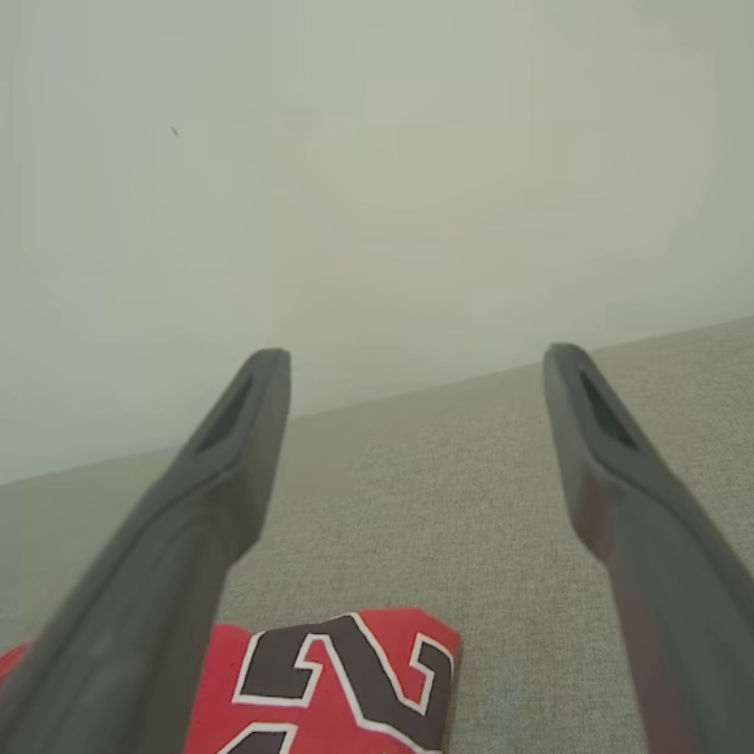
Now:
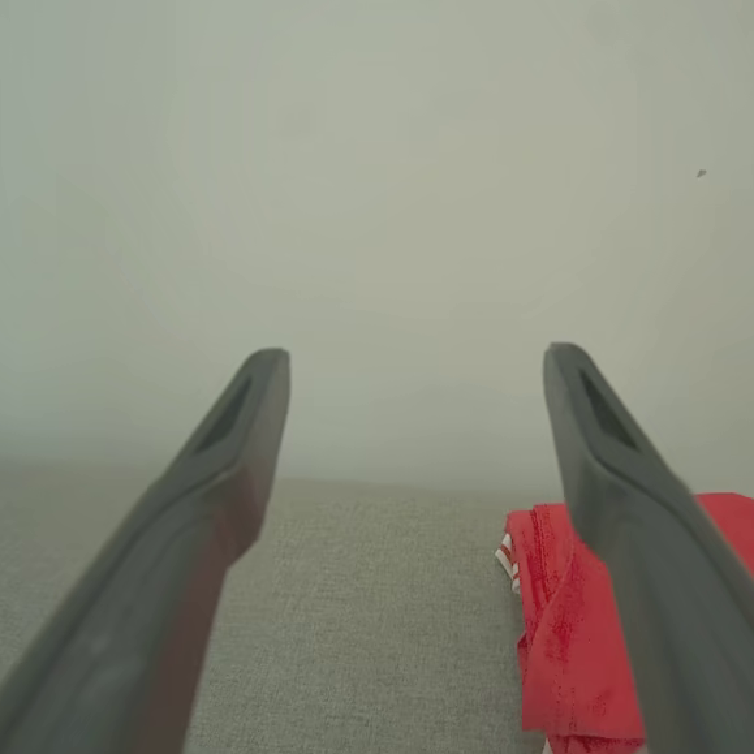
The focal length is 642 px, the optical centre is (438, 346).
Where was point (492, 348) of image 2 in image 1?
[682, 205]
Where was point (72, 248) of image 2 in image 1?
[296, 243]
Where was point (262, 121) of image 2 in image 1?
[418, 74]
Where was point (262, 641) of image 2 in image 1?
hidden
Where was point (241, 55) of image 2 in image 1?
[385, 23]
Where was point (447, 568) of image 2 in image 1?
[721, 368]
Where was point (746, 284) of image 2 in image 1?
out of view
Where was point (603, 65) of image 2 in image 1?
out of view
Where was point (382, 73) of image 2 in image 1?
out of view
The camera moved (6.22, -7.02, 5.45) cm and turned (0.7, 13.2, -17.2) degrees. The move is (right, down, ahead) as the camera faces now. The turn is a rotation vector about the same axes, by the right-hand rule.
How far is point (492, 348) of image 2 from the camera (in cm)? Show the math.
Match in image 1: (682, 205)
Lens distortion: small
With the camera's turn undone = (682, 205) rotated by (-0.7, -13.2, 17.2) degrees = (552, 274)
Disparity in y = 274 - 348 = -74 px
Pixels from centre = 274 - 346 = -72 px
Depth = (focal length * move down - pixels from centre * move ahead) / disparity = (642 * (-7.02) - (-72) * 5.45) / (-74) = (-4506.84 - (-392.4)) / (-74) = -4114.44 / (-74) = 55.6 cm
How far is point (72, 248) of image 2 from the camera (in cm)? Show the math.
Match in image 1: (296, 243)
Lens distortion: small
With the camera's turn undone = (296, 243) rotated by (-0.7, -13.2, 17.2) degrees = (172, 180)
Disparity in x = 172 - 72 = 100 px
Pixels from centre = 172 - 438 = -266 px
Depth = (focal length * move right - pixels from centre * move ahead) / disparity = (642 * 6.22 - (-266) * 5.45) / 100 = (3993.24 - (-1449.7)) / 100 = 5442.94 / 100 = 54.4 cm
